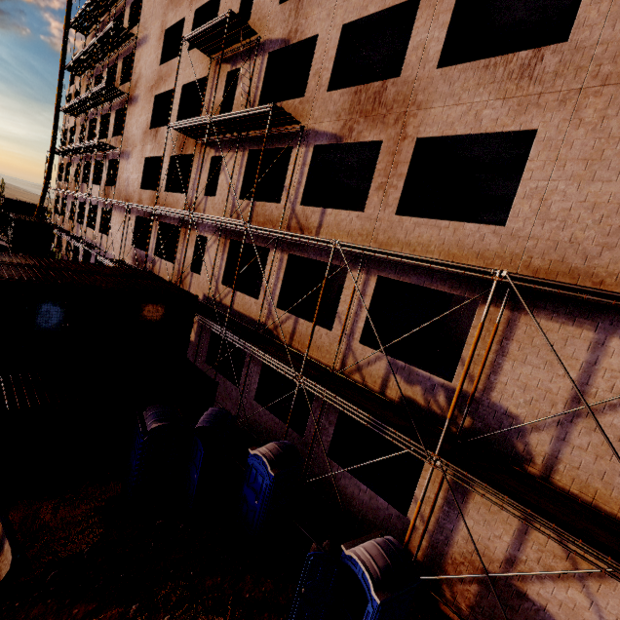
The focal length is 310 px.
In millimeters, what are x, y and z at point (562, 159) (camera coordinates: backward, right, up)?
(-6733, 5437, 3238)

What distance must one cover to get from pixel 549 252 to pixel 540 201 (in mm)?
1186

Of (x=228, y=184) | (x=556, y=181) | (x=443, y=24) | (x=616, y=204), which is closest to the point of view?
(x=616, y=204)

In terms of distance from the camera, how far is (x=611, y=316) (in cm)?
614

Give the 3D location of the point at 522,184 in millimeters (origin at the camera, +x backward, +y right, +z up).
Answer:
(-7196, 4872, 2879)

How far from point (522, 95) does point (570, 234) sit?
11.5 ft

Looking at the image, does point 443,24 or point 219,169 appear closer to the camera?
point 443,24

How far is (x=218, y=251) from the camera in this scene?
15109 millimetres

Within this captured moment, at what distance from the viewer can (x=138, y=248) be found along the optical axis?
23.2m

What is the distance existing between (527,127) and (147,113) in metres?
23.6

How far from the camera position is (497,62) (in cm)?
763

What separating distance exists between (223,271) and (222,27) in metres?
10.4

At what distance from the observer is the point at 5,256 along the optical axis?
1078cm

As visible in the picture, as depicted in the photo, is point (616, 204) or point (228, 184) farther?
point (228, 184)

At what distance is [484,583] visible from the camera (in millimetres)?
7330

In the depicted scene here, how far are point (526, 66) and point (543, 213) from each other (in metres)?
3.52

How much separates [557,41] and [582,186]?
722cm

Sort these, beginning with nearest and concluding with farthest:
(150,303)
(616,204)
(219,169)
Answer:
(616,204), (150,303), (219,169)

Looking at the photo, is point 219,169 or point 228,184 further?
point 219,169

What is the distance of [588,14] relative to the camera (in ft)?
21.5

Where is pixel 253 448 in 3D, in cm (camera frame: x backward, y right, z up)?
(-873, -158, -390)

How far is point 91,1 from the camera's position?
87.4 ft

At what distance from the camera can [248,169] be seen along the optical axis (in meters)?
14.2
